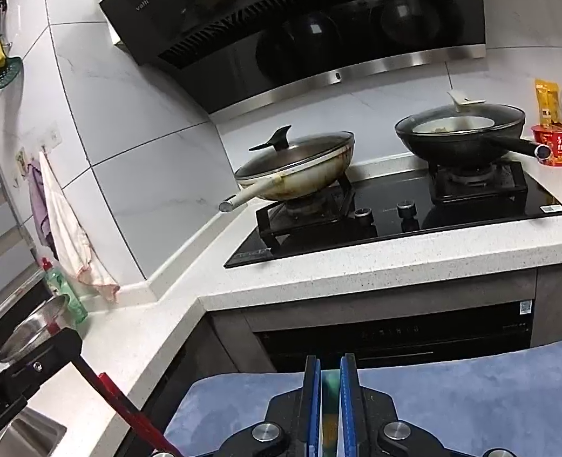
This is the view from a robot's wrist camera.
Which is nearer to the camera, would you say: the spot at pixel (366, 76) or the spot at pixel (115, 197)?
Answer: The spot at pixel (115, 197).
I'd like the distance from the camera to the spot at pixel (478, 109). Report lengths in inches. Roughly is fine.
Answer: 27 inches.
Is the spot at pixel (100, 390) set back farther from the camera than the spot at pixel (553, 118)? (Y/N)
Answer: N.
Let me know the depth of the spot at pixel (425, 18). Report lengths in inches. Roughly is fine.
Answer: 28 inches.
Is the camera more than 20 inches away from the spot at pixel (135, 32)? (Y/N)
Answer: Y.
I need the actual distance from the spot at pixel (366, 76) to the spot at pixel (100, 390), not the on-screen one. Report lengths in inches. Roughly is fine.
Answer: 40 inches.
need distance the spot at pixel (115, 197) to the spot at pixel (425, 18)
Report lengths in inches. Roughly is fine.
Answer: 35 inches.
